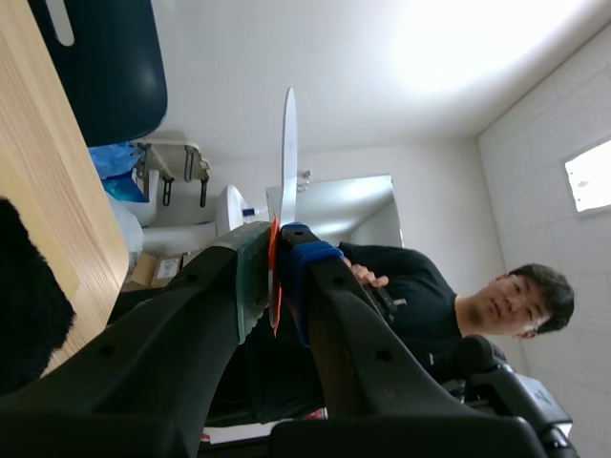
range to the person at (420,286):
4 feet
range to pixel (278,385):
3 feet
range to pixel (368,138):
8 feet
range to pixel (493,250):
9 feet
